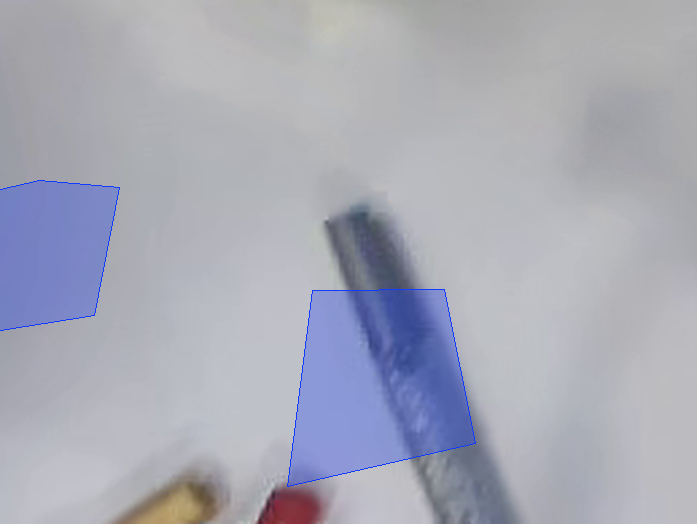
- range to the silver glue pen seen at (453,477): 28.2 centimeters
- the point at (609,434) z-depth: 28.4 centimeters
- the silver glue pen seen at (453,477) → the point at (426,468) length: 0.7 centimeters
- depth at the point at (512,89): 29.7 centimeters
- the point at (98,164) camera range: 31.8 centimeters
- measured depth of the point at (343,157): 30.5 centimeters
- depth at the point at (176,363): 30.9 centimeters
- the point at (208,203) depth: 31.1 centimeters
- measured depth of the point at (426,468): 28.5 centimeters
